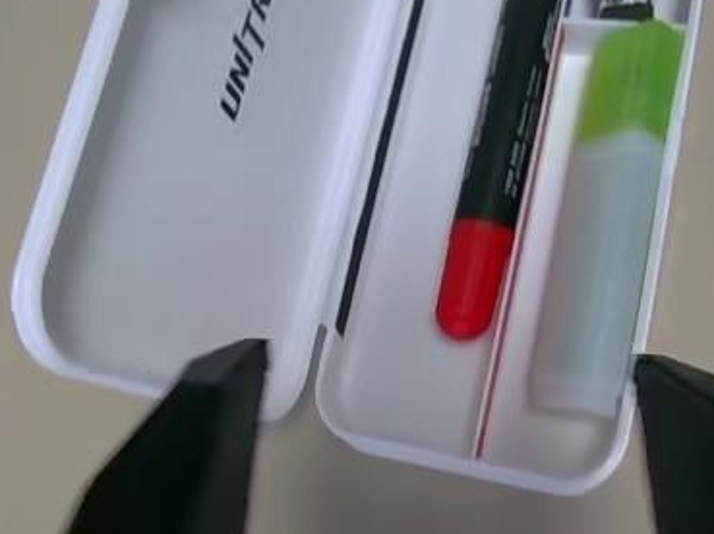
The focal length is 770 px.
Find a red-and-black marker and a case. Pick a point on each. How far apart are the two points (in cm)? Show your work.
Red-and-black marker: pixel (507, 118), depth ≈ 21.9 cm
Case: pixel (254, 173), depth ≈ 20.1 cm
Gap in the image plane ≈ 7.2 cm
Depth gap = 21.9 − 20.1 = 1.8 cm
Total distance = √(gap in the image plane² + depth gap²) = √(7.2² + 1.8²) = 7.4 cm
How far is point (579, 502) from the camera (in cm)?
20.3
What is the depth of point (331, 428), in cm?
21.6
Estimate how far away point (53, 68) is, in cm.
28.4
